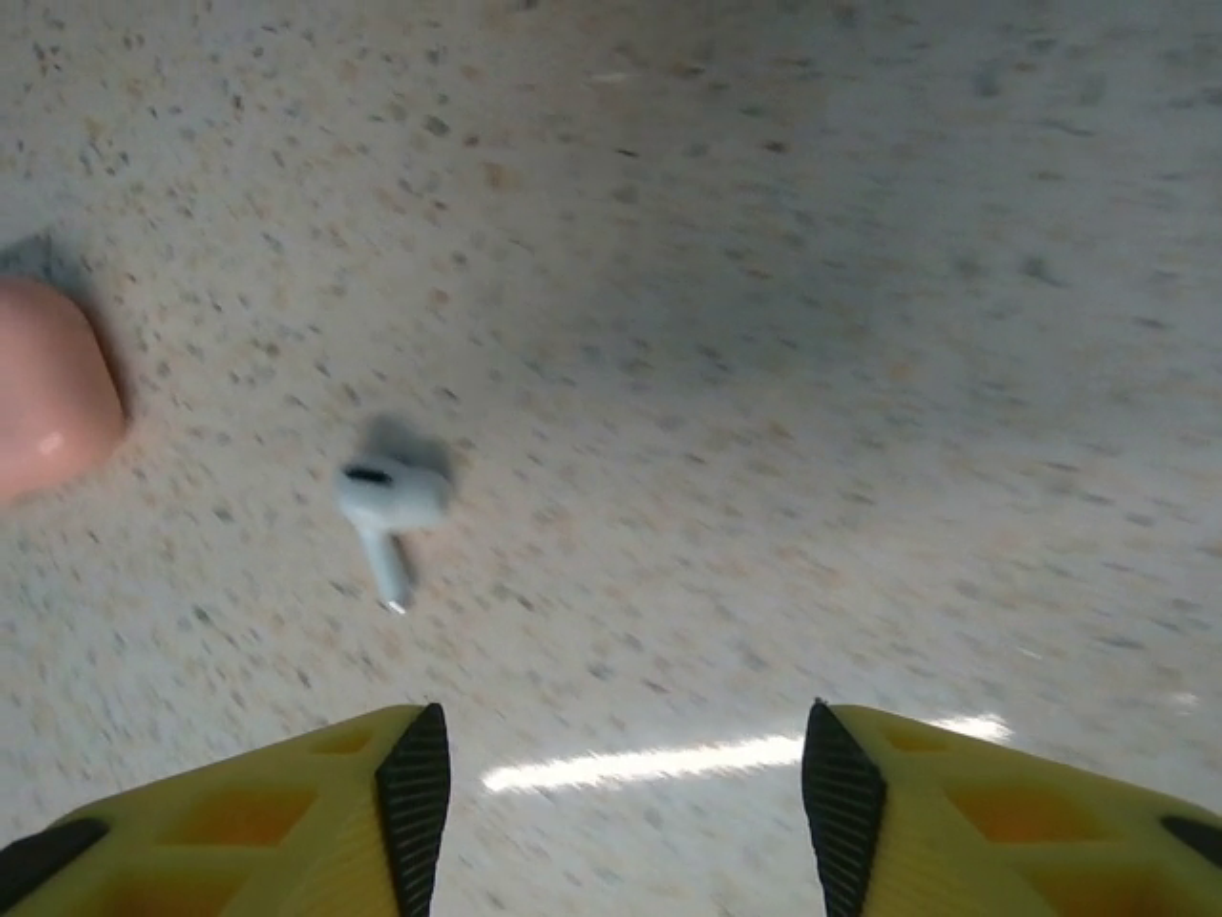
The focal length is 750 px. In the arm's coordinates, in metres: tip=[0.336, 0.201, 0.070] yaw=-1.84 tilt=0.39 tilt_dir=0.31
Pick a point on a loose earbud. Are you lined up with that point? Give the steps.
Loose earbud: at (382, 501)
Where the gripper would land: (688, 602)
Gap right in the image: about -0.058 m
Gap up in the image: about 0.021 m
Image right, in the arm's axes = (cos(yaw), sin(yaw)) = (cos(-1.84), sin(-1.84)) = (-0.266, -0.964)
Image up, in the arm's axes = (-sin(yaw), cos(yaw)) = (0.964, -0.266)
Move = gap right * image right + gap up * image up = -0.058 * (-0.266, -0.964) + 0.021 * (0.964, -0.266) = (0.036, 0.050) m
Goal = tip + move = (0.336, 0.201) + (0.036, 0.050) = (0.372, 0.251) m
Distance to move = sqrt(0.036^2 + 0.050^2) = 0.062 m
Lined up (within 0.02 m)? 0.062 >= 0.02, so no
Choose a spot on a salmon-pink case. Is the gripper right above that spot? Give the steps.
Salmon-pink case: at (39, 392)
Where the gripper would land: (688, 602)
Gap right in the image: about -0.133 m
Gap up in the image: about 0.043 m
Image right, in the arm's axes = (cos(yaw), sin(yaw)) = (cos(-1.84), sin(-1.84)) = (-0.266, -0.964)
Image up, in the arm's axes = (-sin(yaw), cos(yaw)) = (0.964, -0.266)
Move = gap right * image right + gap up * image up = -0.133 * (-0.266, -0.964) + 0.043 * (0.964, -0.266) = (0.077, 0.117) m
Goal = tip + move = (0.336, 0.201) + (0.077, 0.117) = (0.413, 0.318) m
Distance to move = sqrt(0.077^2 + 0.117^2) = 0.140 m
Lined up (within 0.02 m)? 0.140 >= 0.02, so no
